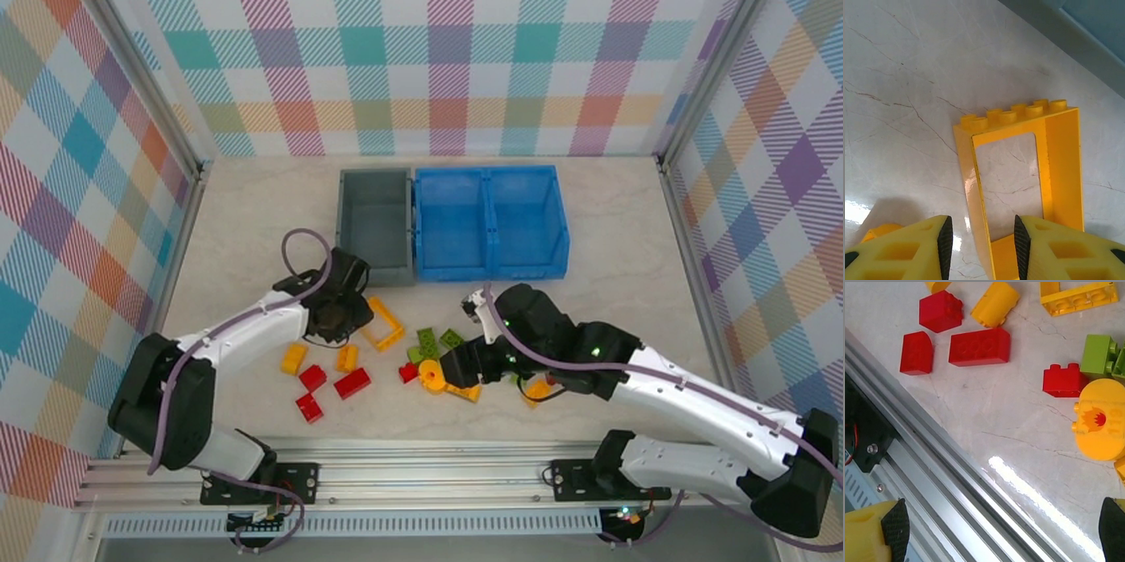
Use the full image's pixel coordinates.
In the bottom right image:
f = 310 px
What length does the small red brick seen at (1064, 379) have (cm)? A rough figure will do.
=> About 4 centimetres
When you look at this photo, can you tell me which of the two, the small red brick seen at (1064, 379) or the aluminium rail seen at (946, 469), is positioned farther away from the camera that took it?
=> The aluminium rail
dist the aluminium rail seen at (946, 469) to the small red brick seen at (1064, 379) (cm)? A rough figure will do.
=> About 17 centimetres
